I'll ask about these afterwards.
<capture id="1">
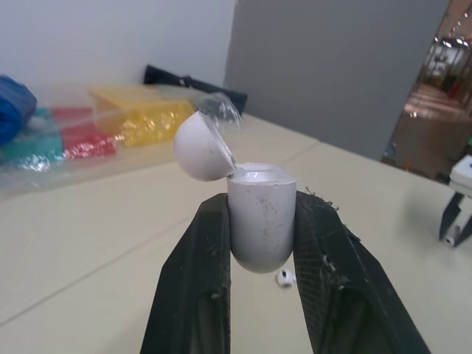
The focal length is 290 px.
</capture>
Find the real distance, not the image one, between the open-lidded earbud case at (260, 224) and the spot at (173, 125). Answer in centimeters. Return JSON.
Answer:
{"answer_cm": 42.9}
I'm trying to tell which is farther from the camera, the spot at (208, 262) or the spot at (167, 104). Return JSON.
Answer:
{"answer": "spot at (167, 104)"}
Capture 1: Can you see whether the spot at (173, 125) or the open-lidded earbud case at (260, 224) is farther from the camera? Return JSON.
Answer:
{"answer": "spot at (173, 125)"}
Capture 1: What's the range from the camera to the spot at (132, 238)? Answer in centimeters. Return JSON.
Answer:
{"answer_cm": 30.5}
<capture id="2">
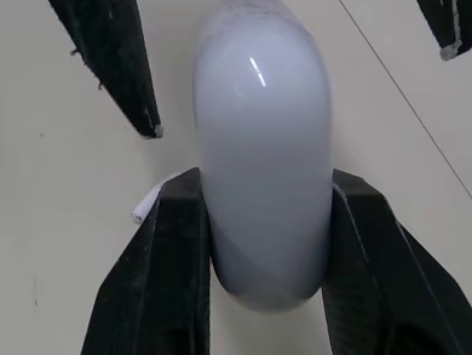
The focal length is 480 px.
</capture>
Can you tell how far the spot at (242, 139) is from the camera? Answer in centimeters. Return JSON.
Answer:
{"answer_cm": 6.8}
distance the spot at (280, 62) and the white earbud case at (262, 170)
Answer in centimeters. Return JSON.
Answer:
{"answer_cm": 1.6}
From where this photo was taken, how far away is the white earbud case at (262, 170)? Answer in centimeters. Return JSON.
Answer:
{"answer_cm": 6.9}
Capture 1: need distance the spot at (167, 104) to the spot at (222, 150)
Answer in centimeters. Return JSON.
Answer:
{"answer_cm": 42.7}
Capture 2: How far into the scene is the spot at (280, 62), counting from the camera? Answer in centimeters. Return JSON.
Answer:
{"answer_cm": 6.8}
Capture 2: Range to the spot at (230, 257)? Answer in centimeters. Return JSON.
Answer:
{"answer_cm": 7.7}
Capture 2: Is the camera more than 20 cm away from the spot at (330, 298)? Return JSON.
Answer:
{"answer": false}
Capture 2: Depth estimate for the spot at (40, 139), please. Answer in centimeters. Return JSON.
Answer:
{"answer_cm": 22.3}
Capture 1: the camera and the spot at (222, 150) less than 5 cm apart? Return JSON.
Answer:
{"answer": false}
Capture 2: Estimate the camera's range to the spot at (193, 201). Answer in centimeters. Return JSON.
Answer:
{"answer_cm": 7.7}
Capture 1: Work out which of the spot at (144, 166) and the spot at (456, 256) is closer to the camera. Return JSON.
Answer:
{"answer": "spot at (456, 256)"}
